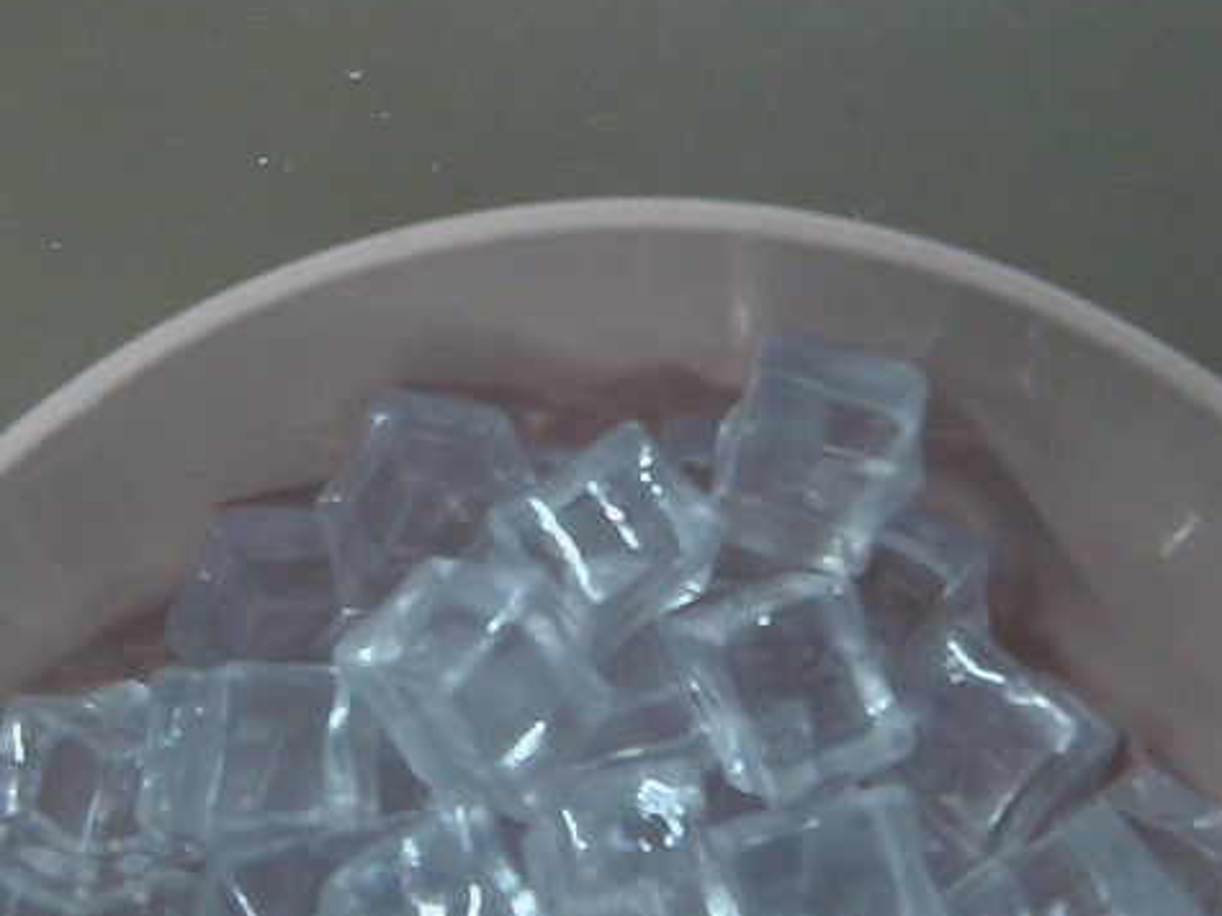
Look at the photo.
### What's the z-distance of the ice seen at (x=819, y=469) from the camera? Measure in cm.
About 15.0 centimetres.

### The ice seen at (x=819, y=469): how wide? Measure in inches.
Best guess: 1.0 inches.

